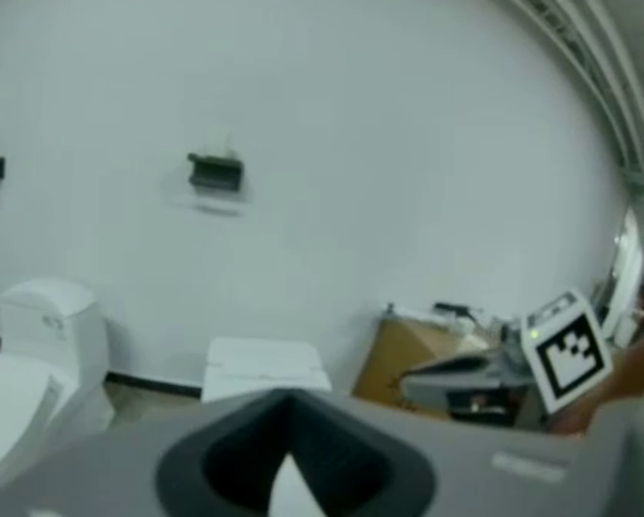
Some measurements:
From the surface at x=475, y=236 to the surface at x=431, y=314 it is 467 millimeters.
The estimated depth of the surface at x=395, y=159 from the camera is 872 millimeters.
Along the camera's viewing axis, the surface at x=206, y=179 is 656 millimeters out.
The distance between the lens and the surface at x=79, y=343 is 451 millimeters.
